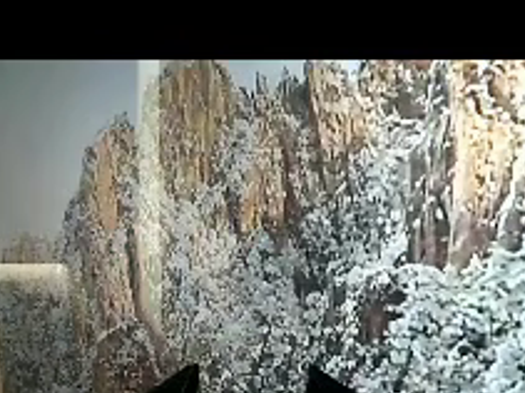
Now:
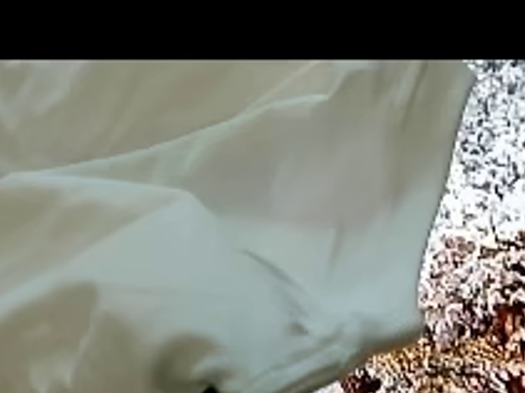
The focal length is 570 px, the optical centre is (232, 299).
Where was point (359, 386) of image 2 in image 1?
out of view
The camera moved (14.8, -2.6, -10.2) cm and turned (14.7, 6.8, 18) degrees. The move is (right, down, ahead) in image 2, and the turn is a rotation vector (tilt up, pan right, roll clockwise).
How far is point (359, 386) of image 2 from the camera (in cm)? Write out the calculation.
In image 1: out of view, so can't triangulate
Depth by eye ≈ 29.5 cm
